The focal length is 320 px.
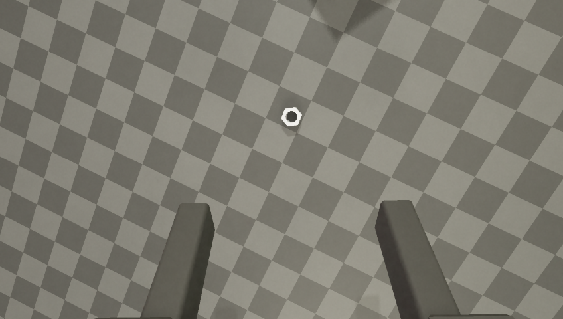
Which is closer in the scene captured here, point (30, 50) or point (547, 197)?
point (547, 197)

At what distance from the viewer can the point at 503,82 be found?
0.160 meters

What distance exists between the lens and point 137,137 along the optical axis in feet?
0.627

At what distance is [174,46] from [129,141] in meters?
0.063

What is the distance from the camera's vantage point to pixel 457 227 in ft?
0.575

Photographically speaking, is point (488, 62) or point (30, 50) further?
point (30, 50)

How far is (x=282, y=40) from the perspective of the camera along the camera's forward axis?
0.170 meters

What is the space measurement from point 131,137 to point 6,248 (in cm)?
12.6

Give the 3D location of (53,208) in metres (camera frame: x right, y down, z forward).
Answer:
(-0.149, 0.032, 0.208)

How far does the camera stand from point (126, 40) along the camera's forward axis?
18.1 centimetres

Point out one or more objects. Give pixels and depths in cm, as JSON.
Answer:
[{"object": "nut", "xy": [287, 120], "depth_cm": 17.3}]

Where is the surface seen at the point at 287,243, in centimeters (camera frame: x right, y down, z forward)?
(0.4, 5.0, 19.0)

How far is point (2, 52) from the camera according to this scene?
0.632ft

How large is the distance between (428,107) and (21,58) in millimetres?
238

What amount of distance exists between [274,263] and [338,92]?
10.8 centimetres

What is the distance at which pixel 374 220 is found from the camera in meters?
0.181

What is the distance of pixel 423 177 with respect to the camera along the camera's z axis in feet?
0.567

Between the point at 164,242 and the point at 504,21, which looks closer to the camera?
the point at 504,21
